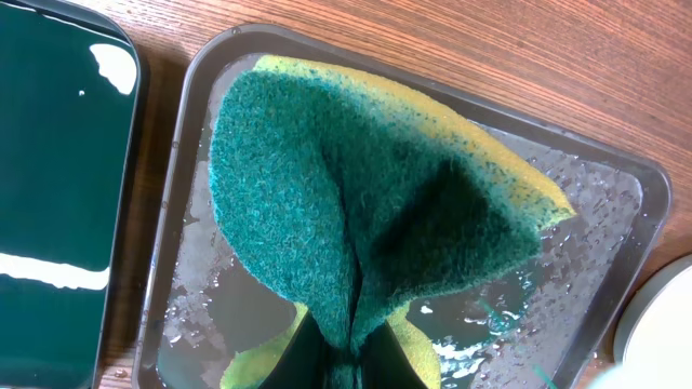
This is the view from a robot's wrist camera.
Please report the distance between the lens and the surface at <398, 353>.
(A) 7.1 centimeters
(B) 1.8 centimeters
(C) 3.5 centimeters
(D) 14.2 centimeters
(A) 7.1 centimeters
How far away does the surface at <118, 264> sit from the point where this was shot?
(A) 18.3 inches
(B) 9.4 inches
(B) 9.4 inches
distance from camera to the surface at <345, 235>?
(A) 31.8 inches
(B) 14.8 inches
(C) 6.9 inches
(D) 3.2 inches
(D) 3.2 inches
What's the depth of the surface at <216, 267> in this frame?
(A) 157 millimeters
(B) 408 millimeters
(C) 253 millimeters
(C) 253 millimeters
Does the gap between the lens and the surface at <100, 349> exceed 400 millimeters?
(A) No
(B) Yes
(A) No
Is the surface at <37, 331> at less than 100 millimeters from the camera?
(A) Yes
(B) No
(B) No
